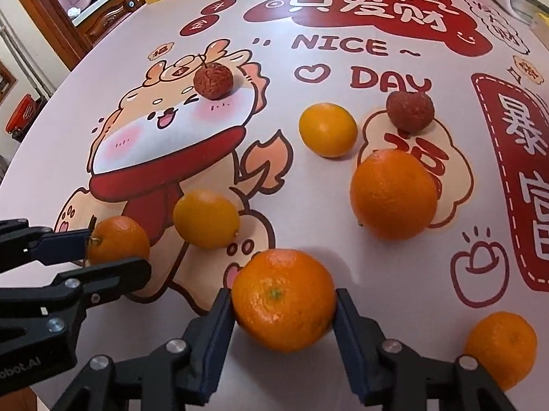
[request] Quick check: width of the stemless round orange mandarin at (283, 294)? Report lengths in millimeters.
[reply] I'd put it at 43 mm.
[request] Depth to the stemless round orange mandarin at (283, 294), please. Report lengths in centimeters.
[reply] The stemless round orange mandarin at (283, 294) sits about 9.8 cm away.
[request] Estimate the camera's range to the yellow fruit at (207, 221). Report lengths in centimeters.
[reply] Roughly 13.0 cm.
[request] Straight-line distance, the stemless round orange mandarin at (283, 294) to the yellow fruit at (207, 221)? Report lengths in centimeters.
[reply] approx 5.6 cm
